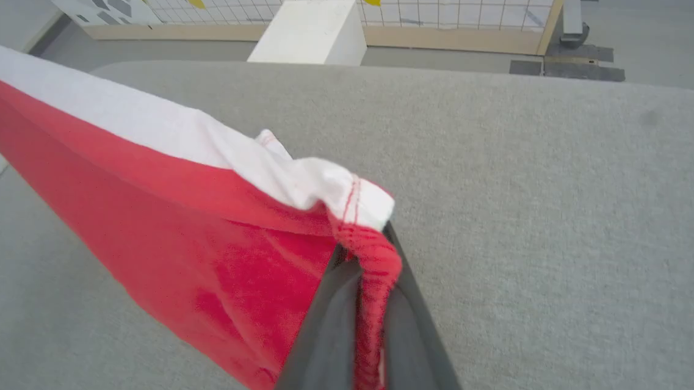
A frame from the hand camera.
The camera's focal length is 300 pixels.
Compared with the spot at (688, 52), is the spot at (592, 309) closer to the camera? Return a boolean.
true
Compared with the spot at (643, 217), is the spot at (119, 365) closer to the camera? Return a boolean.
false
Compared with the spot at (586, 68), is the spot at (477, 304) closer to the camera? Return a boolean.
true
